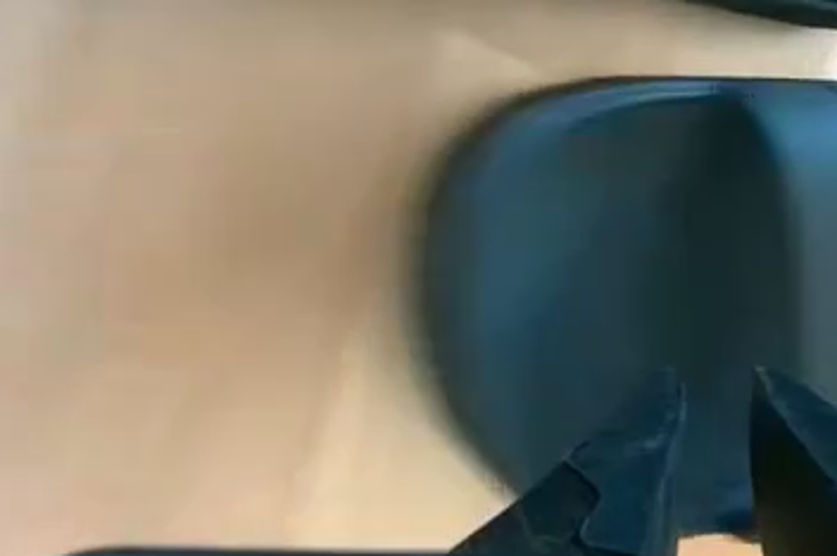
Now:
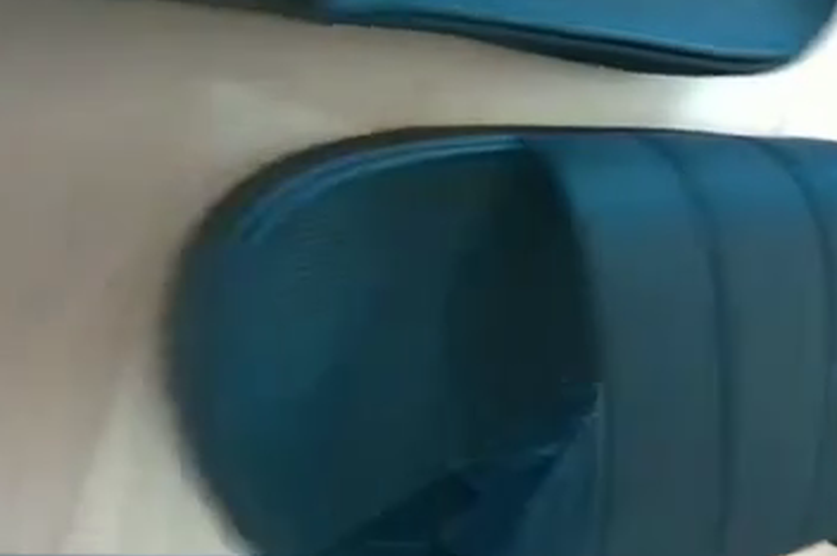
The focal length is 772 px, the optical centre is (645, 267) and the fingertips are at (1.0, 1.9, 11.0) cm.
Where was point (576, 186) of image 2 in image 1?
[780, 129]
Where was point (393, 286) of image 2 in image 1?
[601, 223]
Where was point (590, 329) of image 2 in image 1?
[785, 266]
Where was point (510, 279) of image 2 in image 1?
[706, 218]
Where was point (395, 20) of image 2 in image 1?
out of view
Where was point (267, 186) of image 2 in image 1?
[489, 128]
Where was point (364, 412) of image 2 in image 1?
[573, 344]
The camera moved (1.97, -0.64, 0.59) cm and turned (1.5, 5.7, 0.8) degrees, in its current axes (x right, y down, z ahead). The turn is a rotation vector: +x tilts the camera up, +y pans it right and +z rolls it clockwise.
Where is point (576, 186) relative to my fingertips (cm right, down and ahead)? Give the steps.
In image 1: (780, 129)
Lens distortion: small
Without the rotation = (780, 129) rotated by (-1.5, -5.7, -0.8) degrees = (700, 150)
Disparity in x = 700 - 576 = 124 px
Pixels from centre = 700 - 645 = 55 px
Depth = (focal length * move right - pixels from centre * move ahead) / disparity = (772 * 1.97 - 55 * 0.59) / 124 = (1520.84 - 32.45) / 124 = 1488.39 / 124 = 12.0 cm
Right of the camera = (x - centre x) * depth / focal length = (576 - 645) * 12.0 / 772 = -1.1 cm
Down from the camera = (y - centre y) * depth / focal length = (186 - 267) * 12.0 / 772 = -1.3 cm
From the fingertips = (right, down, depth) - fingertips = (-1.1, -1.3, 12.0) - (1.0, 1.9, 11.0) = (-2.1, -3.2, 1.0) cm
Would the fingertips close on that exact spot? no
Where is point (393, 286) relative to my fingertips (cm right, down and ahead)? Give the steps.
In image 1: (601, 223)
Lens distortion: small
Without the rotation = (601, 223) rotated by (-1.5, -5.7, -0.8) degrees = (523, 244)
Disparity in x = 523 - 393 = 130 px
Pixels from centre = 523 - 645 = -122 px
Depth = (focal length * move right - pixels from centre * move ahead) / disparity = (772 * 1.97 - (-122) * 0.59) / 130 = (1520.84 - (-71.98)) / 130 = 1592.82 / 130 = 12.3 cm
Right of the camera = (x - centre x) * depth / focal length = (393 - 645) * 12.3 / 772 = -4.0 cm
Down from the camera = (y - centre y) * depth / focal length = (286 - 267) * 12.3 / 772 = 0.3 cm
From the fingertips = (right, down, depth) - fingertips = (-4.0, 0.3, 12.3) - (1.0, 1.9, 11.0) = (-5.0, -1.6, 1.3) cm
Would the fingertips close on that exact spot? no
